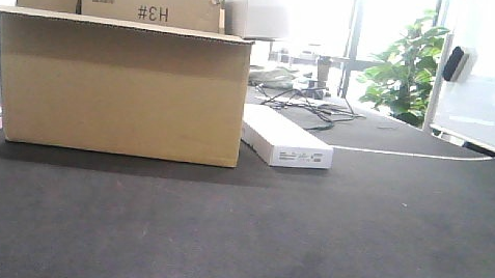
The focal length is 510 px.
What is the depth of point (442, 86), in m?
1.760
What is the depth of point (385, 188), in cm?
100.8
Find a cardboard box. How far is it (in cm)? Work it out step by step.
Location: (91, 83)
Opposite edges: (1, 72), (243, 101)
Size in pixels = √((243 - 1)² + (101 - 72)²) = 244 px
Actual size ≈ 44.3 cm
Distance from the camera = focal length · actual size / size in pixels = 510 · 44.3 / 244 = 92.6 cm
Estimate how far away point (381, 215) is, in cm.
84.2
